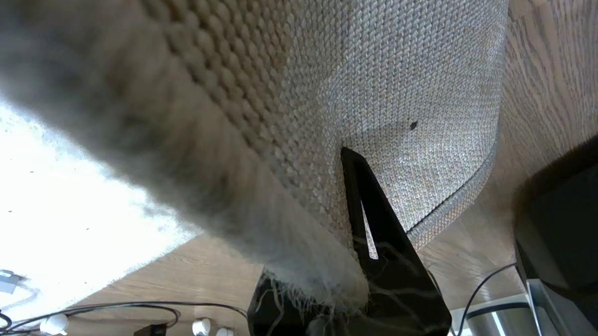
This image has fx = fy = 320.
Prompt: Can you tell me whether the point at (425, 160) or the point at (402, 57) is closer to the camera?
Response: the point at (402, 57)

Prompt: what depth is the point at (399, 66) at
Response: 6.3 inches

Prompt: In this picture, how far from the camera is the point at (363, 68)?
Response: 6.1 inches

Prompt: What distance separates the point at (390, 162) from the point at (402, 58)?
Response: 2.3 inches

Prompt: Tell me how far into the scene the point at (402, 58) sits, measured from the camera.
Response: 6.3 inches

